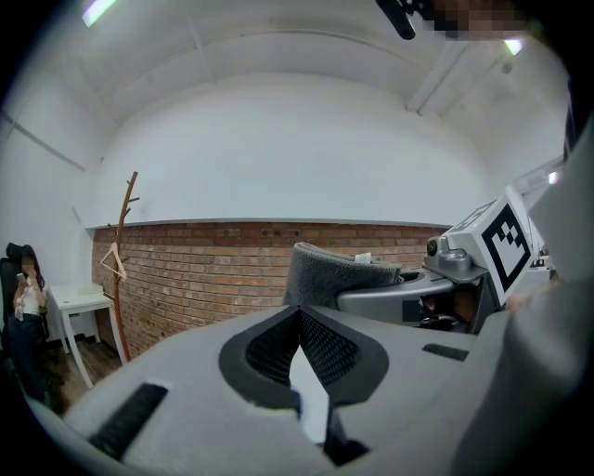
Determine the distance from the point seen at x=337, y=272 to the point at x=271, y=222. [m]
About 0.773 metres.
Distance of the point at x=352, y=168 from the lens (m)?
About 0.746 metres.
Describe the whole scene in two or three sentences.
A wide, rounded view shows a room with a white upper wall above a band of red brick, with a gripper's grey body and black ribbed jaws in the foreground. On the left, a person sits in a dark chair beside a small white table and a wooden coat stand with a hanger on it. On the right are a grey padded piece, some grey equipment and a white block with a black-and-white square marker.
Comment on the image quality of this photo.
The view has strong fisheye distortion with dark corners, and the background looks a little soft.
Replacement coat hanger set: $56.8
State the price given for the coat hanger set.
$56.8
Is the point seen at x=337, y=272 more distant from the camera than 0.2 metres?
No.
